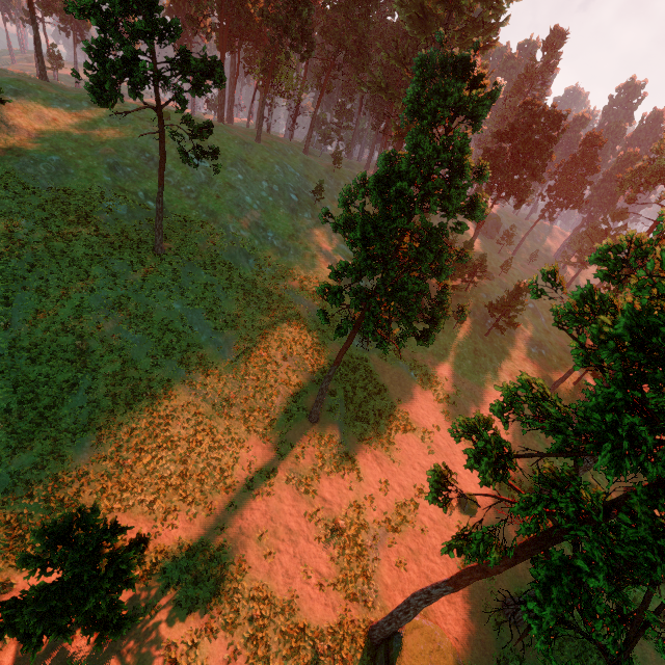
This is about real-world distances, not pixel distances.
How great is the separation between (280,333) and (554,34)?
78.6 m

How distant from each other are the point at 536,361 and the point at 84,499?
5101 cm

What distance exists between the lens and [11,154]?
28938mm

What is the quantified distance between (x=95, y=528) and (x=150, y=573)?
860 centimetres

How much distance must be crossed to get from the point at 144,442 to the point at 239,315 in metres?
13.5

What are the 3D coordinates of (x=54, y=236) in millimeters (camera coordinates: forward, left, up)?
(26562, 22205, 7678)

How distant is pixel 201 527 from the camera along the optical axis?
1991 centimetres

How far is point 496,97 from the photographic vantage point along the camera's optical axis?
13.8 meters

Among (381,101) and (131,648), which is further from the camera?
(381,101)

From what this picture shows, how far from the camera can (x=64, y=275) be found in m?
25.2

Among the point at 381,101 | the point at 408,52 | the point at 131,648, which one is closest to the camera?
the point at 131,648

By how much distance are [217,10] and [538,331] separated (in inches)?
2893

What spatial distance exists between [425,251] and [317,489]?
57.8 ft

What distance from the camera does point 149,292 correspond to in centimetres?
2808

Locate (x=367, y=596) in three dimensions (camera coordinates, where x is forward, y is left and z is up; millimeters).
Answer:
(19812, -2074, -15757)

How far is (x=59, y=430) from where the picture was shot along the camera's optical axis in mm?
19781

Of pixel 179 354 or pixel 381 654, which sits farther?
pixel 179 354

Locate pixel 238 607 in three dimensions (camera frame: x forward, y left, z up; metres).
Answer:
(17.52, 4.95, -14.48)

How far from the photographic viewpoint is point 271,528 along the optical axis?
68.5 feet

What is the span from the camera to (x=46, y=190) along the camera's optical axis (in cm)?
2884

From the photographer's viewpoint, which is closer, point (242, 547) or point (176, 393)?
point (242, 547)

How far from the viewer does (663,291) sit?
589 cm

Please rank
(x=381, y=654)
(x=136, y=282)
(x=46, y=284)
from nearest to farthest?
(x=381, y=654) < (x=46, y=284) < (x=136, y=282)
